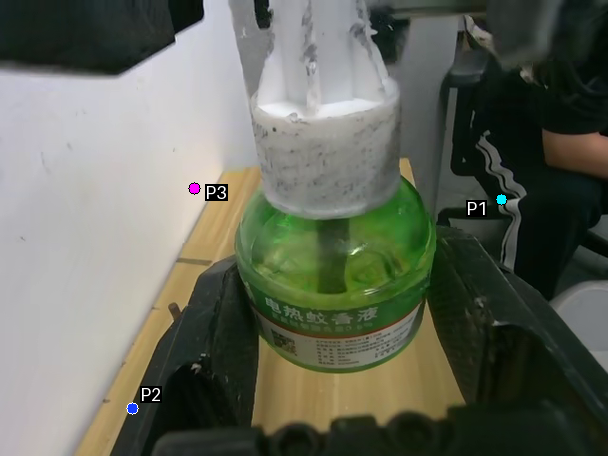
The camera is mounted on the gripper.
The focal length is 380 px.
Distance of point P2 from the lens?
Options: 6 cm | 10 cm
6 cm
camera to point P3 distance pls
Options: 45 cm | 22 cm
45 cm
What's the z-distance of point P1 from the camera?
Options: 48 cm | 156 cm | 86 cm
86 cm
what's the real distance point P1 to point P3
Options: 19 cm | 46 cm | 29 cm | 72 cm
72 cm
